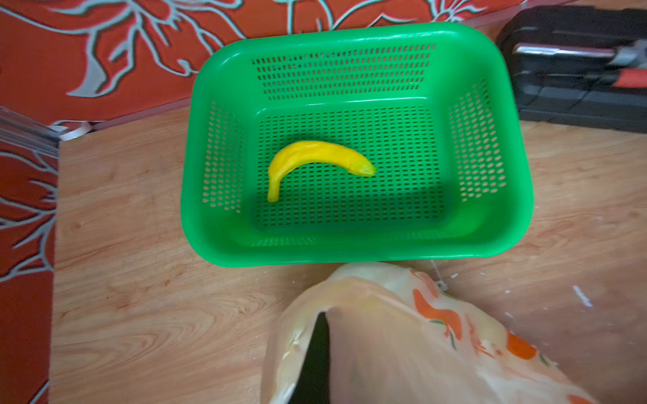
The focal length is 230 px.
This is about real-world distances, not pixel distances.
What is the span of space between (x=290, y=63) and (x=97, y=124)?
39.0 cm

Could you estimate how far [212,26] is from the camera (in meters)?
0.32

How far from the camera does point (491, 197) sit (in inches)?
10.46

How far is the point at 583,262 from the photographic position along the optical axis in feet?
0.99

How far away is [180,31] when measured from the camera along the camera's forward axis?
0.32 metres

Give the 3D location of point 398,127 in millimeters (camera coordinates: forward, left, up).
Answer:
(353, -108, 98)

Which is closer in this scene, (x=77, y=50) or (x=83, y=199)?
(x=77, y=50)

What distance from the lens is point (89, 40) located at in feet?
0.98

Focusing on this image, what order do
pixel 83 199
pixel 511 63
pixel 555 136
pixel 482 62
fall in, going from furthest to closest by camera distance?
pixel 83 199, pixel 555 136, pixel 511 63, pixel 482 62

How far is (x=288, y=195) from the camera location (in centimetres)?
34.3

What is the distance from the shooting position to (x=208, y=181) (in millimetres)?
280

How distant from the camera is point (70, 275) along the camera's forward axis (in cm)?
34.5

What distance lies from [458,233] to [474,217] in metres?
0.03

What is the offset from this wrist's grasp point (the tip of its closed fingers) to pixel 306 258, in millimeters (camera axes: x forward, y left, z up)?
(137, 22, -10)

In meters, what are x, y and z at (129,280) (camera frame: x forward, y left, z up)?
(0.337, 0.298, -0.121)

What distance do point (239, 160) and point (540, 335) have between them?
460 mm

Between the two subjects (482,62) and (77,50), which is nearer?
(482,62)

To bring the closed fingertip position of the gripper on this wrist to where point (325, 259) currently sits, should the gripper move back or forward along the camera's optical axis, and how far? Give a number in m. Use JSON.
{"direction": "forward", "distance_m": 0.136}

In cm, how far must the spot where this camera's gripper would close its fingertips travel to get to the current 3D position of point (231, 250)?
18.8

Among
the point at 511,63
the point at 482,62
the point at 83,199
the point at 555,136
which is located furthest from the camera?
the point at 83,199

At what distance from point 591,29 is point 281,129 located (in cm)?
43.3

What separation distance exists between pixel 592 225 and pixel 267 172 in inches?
18.30

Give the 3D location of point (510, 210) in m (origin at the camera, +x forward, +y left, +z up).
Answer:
(0.237, -0.190, -0.016)

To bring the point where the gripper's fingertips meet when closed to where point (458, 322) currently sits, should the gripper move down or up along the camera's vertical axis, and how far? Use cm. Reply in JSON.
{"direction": "down", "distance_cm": 7.4}

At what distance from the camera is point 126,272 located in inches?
13.41

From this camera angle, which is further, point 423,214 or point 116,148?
point 116,148

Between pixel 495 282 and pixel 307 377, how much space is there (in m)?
0.34
